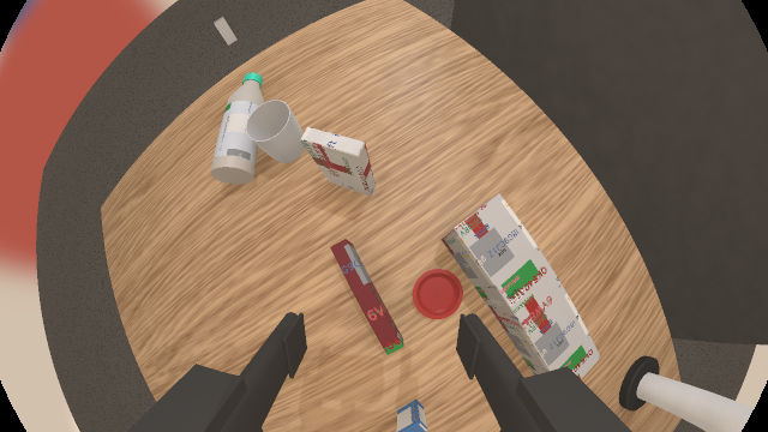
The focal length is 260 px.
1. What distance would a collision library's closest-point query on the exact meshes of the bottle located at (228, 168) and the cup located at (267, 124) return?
1 cm
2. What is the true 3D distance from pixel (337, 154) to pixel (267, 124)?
15 cm
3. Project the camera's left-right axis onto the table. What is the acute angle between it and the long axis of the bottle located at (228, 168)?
87°
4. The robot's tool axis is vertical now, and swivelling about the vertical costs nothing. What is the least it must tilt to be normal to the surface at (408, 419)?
90°
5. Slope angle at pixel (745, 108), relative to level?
90°
